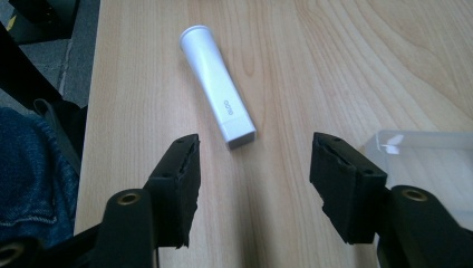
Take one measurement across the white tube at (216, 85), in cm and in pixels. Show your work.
Real size ≈ 1.9 cm
Opposite edges: (204, 92), (231, 79)
Size in pixels = √((231 - 204)² + (92 - 79)²) = 30 px
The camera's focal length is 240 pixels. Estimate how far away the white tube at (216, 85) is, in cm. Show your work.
Depth = focal length × real size / size in pixels = 240 × 1.9 / 30 = 15.2 cm
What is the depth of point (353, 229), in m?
0.072
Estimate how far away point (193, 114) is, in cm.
17.2
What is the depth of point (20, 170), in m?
0.184
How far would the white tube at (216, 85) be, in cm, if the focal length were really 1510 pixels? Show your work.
Depth = focal length × real size / size in pixels = 1510 × 1.9 / 30 = 95.6 cm
